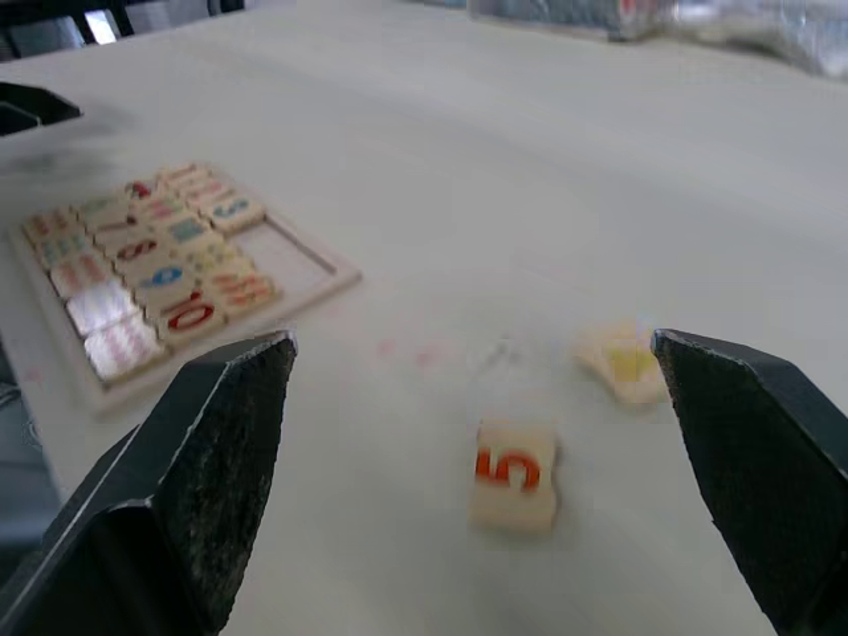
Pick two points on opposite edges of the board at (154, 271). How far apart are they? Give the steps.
Physical size: about 12.9 cm
Opposite edges: (49, 324), (274, 213)
Size in the image = sqrt((274 - 49)^2 + (324 - 213)^2) = 251 px
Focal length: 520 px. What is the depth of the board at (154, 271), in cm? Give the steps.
Distance from the camera = focal length * physical size / size in the image = 520 * 12.9 / 251 = 26.7 cm
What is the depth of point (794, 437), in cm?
6.4
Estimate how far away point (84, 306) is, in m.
0.249
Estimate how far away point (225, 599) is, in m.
0.068
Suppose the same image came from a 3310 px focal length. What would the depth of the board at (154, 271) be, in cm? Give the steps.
Distance from the camera = focal length * physical size / size in the image = 3310 * 12.9 / 251 = 170.1 cm
